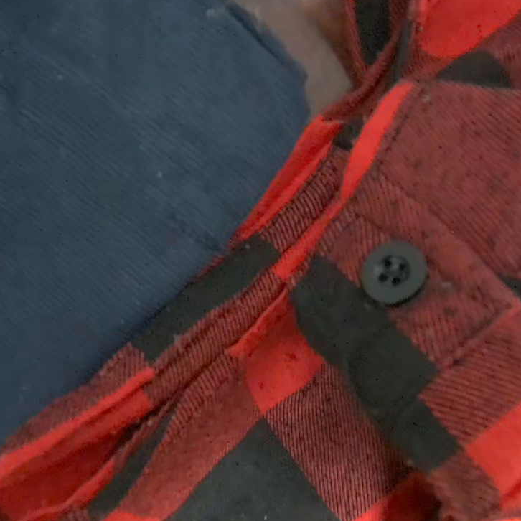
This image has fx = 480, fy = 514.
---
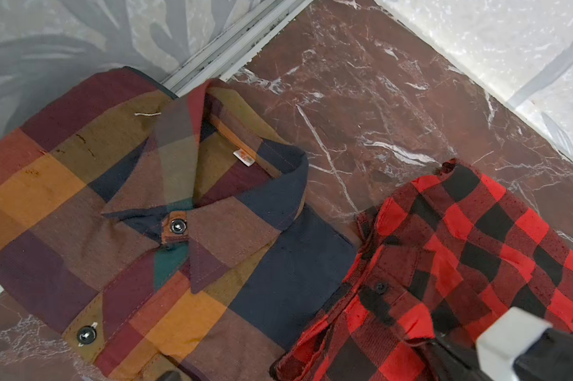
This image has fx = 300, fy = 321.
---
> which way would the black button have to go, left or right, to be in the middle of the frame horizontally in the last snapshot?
Right
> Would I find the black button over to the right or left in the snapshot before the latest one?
Right
